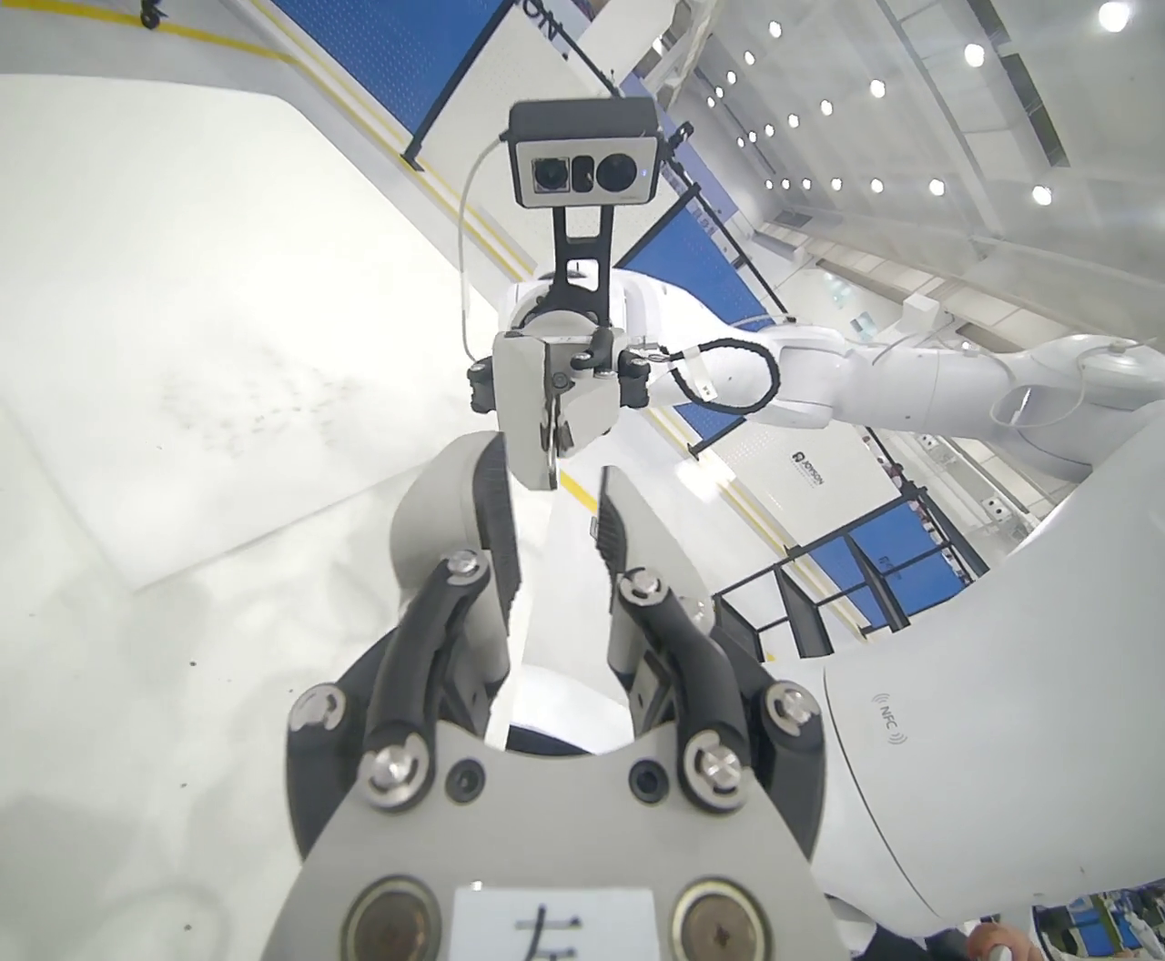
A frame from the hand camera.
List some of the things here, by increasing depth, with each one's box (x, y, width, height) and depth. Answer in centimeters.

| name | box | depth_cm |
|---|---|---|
| black and silver camera | [509, 97, 155, 111] | 18.6 |
| white partition panel | [419, 6, 258, 258] | 233.0 |
| blue partition panel | [274, 0, 228, 133] | 234.2 |
| blue partition panel | [626, 210, 148, 229] | 288.1 |
| blue partition panel | [810, 503, 155, 125] | 294.8 |
| white partition panel | [714, 422, 184, 122] | 390.5 |

